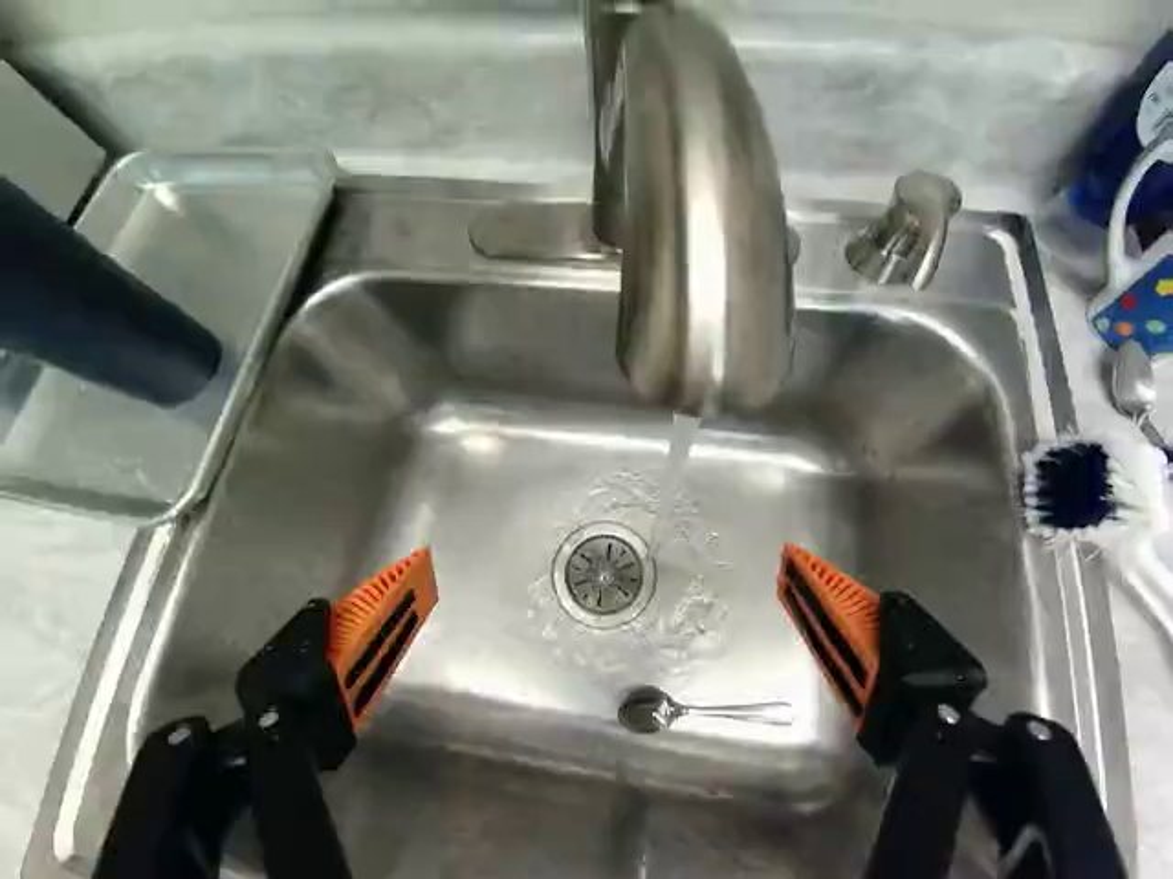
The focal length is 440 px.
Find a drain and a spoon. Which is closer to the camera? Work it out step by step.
Drain: at (603, 574), depth ≈ 46.8 cm
Spoon: at (706, 711), depth ≈ 41.6 cm
Compare the depths: 41.6 < 46.8
Answer: spoon
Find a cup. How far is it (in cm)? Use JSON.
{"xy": [110, 312], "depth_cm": 25.8}
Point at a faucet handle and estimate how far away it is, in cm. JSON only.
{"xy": [908, 227], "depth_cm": 28.8}
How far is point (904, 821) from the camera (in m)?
0.082
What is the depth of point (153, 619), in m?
0.285
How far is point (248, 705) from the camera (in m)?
0.100
